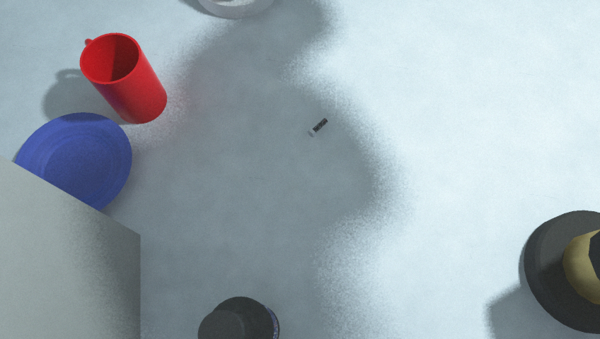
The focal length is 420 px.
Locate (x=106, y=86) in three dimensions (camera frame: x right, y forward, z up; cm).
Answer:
(-23.3, 50.5, 10.0)

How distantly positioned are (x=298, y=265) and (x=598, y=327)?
34.5 cm

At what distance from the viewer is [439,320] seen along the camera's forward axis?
0.506m

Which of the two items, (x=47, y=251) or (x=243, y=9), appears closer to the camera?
(x=47, y=251)

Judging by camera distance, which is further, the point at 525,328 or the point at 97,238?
the point at 525,328

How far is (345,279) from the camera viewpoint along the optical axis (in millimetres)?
523

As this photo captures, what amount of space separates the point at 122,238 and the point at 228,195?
0.140m

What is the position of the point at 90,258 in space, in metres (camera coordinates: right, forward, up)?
(-0.200, 0.400, -0.085)

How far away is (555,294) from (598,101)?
1.014 feet

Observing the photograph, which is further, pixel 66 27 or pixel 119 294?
pixel 66 27

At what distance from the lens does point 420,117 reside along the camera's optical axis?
60.2cm

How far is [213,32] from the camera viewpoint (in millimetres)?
655

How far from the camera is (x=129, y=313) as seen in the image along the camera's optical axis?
1.561 ft

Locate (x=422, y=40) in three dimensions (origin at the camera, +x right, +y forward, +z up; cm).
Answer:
(18.8, 64.9, 19.9)

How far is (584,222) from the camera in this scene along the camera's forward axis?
0.512 m

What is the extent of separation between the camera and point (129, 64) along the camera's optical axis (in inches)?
23.02

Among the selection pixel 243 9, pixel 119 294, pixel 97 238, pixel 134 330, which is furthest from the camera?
pixel 243 9

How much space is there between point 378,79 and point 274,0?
0.214 m

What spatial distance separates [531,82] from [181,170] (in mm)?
523

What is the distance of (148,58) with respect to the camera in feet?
2.094

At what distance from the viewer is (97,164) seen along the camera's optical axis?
574 mm

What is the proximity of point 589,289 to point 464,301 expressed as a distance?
13.1 cm

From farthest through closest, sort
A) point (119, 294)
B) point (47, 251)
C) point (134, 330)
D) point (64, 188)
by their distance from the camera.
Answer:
point (64, 188), point (134, 330), point (119, 294), point (47, 251)
